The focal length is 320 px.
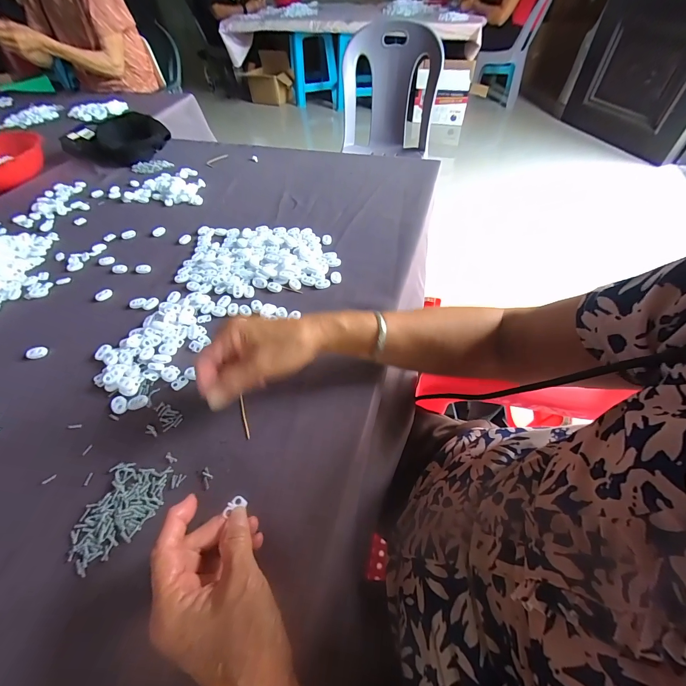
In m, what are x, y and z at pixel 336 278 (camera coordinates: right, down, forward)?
(-0.010, -0.097, 0.482)

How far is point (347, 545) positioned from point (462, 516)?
0.11 m

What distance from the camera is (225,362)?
29.8 cm

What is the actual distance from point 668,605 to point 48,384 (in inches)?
22.26

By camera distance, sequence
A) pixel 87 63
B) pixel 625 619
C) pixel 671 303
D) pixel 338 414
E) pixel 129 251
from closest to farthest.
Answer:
pixel 625 619 < pixel 671 303 < pixel 338 414 < pixel 129 251 < pixel 87 63

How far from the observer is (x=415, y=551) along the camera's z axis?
29.3 cm

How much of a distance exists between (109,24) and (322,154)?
102.1 cm

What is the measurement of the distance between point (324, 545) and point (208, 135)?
1.38 metres

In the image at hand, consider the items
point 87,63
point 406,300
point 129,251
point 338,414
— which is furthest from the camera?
point 87,63

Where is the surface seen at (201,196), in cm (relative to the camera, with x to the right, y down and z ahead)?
(-29.2, -30.1, 66.1)

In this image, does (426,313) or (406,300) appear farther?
(406,300)

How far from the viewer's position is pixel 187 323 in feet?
1.44

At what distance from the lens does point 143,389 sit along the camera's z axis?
0.38 meters

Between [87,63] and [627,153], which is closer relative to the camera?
[87,63]

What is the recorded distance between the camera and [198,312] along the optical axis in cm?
45.2

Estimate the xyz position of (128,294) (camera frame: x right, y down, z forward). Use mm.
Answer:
(-323, -73, 483)

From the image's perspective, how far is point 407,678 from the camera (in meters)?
0.26

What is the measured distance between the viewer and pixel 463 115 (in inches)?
90.87

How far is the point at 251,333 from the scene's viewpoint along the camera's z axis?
0.29 m

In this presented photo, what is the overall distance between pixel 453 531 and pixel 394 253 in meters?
0.41

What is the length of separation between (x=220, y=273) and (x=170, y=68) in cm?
140.1

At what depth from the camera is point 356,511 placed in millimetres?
328
